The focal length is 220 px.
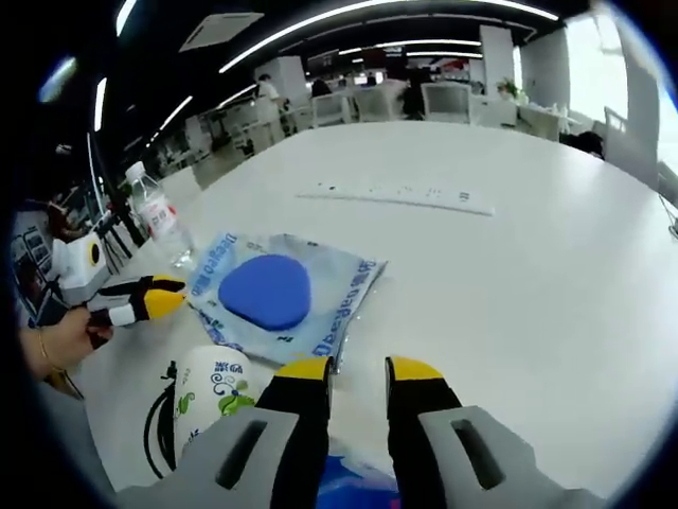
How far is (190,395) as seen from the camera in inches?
2.77

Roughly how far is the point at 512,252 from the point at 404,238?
117 millimetres

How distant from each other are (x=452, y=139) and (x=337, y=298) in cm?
51.5

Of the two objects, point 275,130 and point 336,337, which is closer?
point 336,337

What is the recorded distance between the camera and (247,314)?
176 millimetres

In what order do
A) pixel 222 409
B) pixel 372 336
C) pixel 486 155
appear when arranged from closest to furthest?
pixel 222 409, pixel 372 336, pixel 486 155

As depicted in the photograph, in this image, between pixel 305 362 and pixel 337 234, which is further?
pixel 337 234

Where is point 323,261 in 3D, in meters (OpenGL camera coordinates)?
(-0.028, -0.003, -0.206)

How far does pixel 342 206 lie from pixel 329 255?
11.3cm

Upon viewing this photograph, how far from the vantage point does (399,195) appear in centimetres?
29.4

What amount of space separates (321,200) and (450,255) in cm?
20.4

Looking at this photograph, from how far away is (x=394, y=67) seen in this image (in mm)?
2155

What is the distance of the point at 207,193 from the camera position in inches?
20.89

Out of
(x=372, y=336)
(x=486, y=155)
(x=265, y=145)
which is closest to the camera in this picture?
(x=372, y=336)

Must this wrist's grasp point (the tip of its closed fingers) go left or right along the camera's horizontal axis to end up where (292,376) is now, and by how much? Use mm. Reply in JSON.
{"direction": "left", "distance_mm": 37}

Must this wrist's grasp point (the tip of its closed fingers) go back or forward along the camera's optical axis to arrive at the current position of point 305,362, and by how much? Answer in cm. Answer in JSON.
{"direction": "back", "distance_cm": 3.0}

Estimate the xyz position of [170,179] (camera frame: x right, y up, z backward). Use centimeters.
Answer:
(-157.0, 66.9, -134.6)

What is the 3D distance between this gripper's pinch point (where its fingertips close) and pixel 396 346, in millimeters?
28

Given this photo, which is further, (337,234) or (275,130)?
(275,130)

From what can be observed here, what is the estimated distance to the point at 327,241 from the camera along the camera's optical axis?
0.815 ft

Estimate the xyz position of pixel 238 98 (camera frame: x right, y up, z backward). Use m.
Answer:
(-2.743, 3.824, -3.812)

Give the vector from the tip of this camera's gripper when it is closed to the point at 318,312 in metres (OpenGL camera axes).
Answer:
(-0.039, 0.013, -0.041)

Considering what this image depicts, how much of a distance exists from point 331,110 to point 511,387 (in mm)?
3055

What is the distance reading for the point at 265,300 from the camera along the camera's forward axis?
0.602 feet

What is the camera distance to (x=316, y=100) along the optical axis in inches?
87.70

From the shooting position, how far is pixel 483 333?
138mm

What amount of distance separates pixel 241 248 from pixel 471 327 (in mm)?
251
